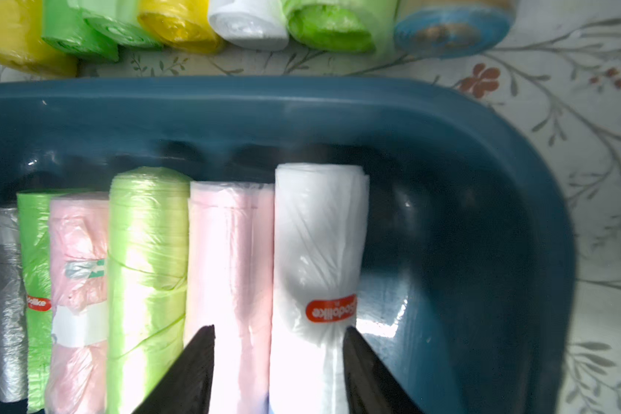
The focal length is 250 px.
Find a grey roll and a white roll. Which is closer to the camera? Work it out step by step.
Grey roll: at (4, 264), depth ~ 18.5 cm
White roll: at (322, 192), depth ~ 11.1 cm
Comparison: 11.1 < 18.5
Closer: white roll
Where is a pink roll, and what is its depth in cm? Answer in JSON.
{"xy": [230, 255], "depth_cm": 12.2}
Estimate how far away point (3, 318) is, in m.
0.189
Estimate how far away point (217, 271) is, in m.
0.124
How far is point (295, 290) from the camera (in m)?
0.117
